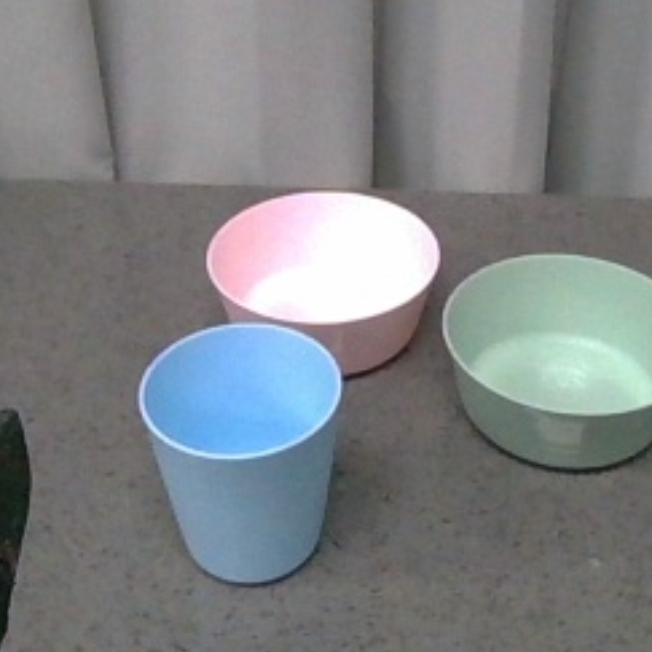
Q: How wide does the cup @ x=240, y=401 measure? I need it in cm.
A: 6.9 centimetres wide.
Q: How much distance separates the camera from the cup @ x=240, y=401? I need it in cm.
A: Maybe 45.2 centimetres.
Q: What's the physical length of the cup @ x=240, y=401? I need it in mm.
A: Estimated 101 millimetres.
